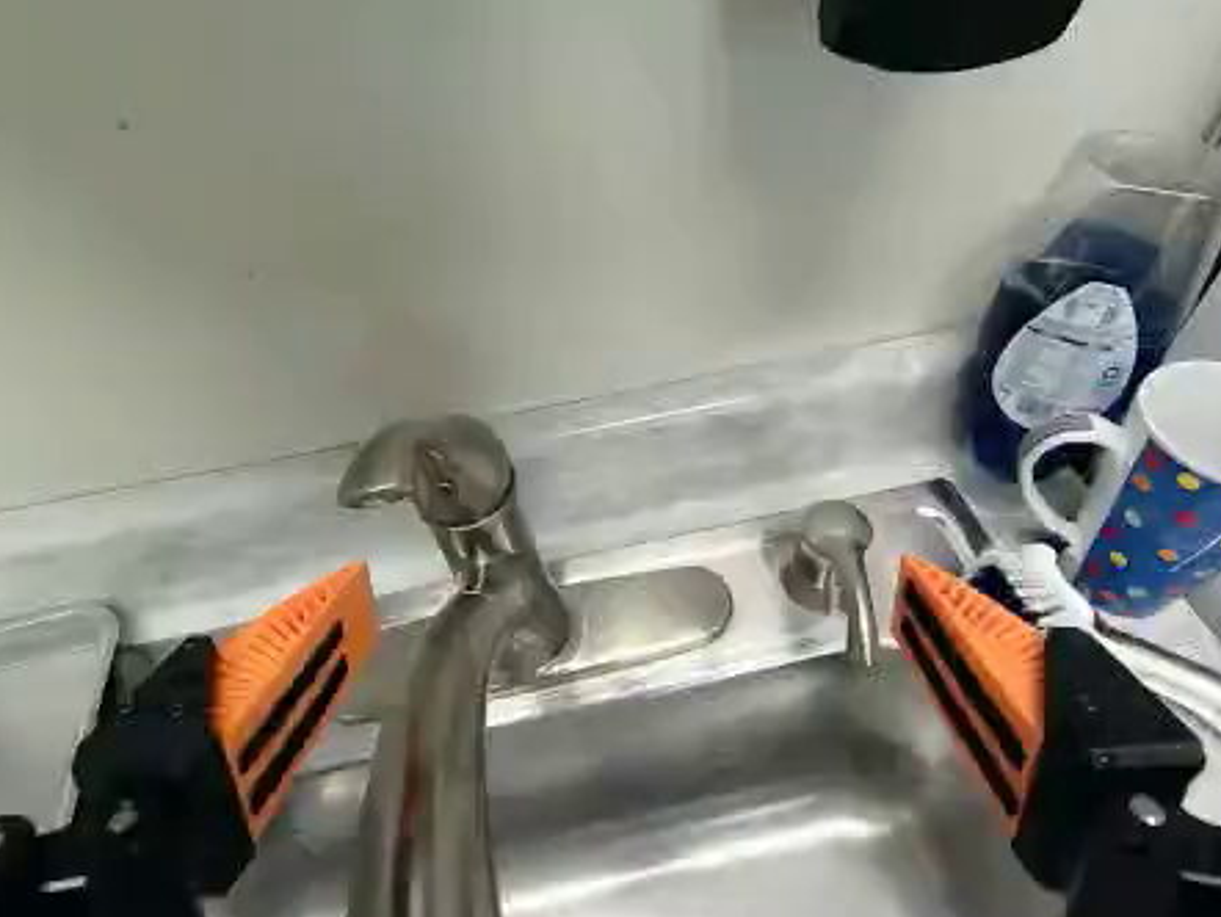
Distance of the bottle near <1073, 357> relative to the blue mug near <1200, 515>, in mm? No need to be exact. Number only. 97
Report the longest visible dimension of the bottle near <1073, 357>. I need it in mm. No need to be exact. Number only. 211
Tell me the distance between the steel sink near <741, 879> and the metal faucet near <440, 810>. I need it in mm. No need to be exact. Number only. 413
